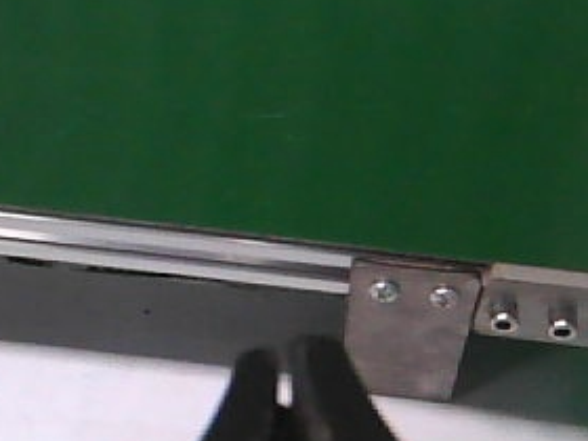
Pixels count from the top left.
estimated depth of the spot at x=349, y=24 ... 0.315 m
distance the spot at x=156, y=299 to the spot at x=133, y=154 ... 0.071 m
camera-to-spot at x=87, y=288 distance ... 0.339 m
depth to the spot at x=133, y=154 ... 0.282 m
